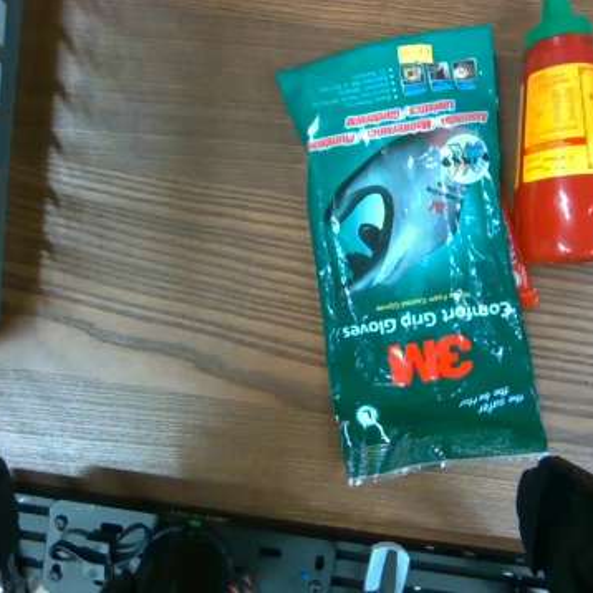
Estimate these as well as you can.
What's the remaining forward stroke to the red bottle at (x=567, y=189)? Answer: 24.8 cm
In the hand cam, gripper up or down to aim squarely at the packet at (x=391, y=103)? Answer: up
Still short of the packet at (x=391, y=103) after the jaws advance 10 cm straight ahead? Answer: yep
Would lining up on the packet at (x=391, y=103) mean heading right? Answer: yep
